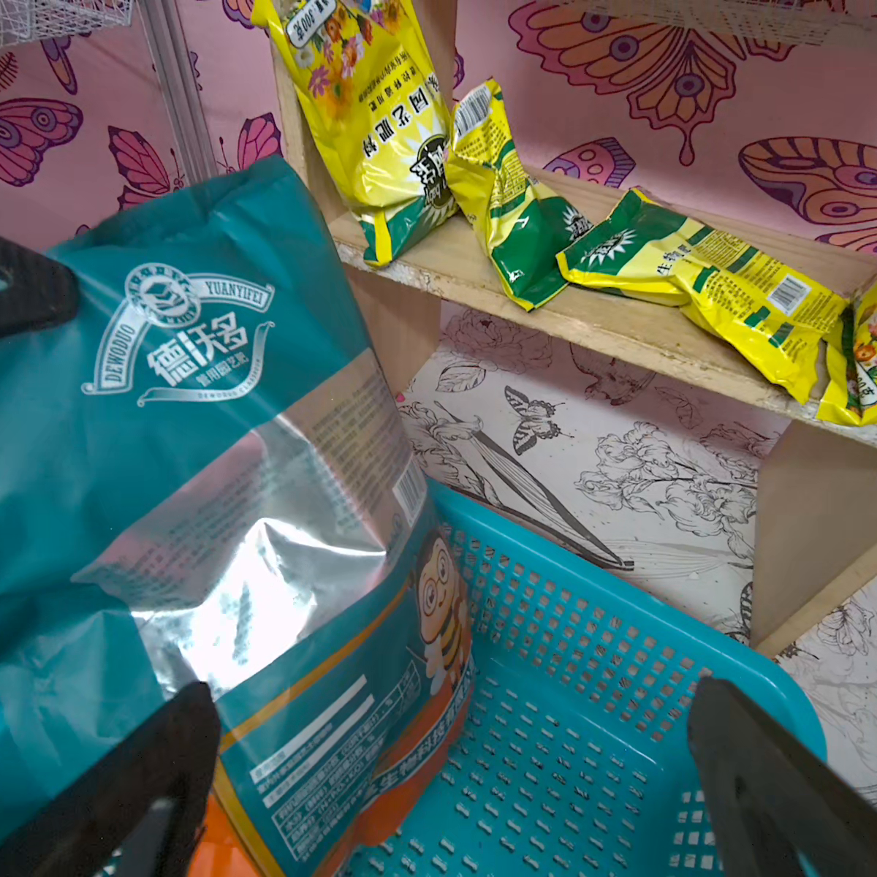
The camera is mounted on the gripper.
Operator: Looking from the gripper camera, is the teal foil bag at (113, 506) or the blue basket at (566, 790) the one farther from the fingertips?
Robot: blue basket
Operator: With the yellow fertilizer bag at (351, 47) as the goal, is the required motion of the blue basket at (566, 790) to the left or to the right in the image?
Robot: left
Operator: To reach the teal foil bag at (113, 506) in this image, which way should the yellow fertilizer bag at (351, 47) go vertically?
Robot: down
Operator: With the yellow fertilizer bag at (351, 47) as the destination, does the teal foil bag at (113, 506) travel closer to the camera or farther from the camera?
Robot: farther
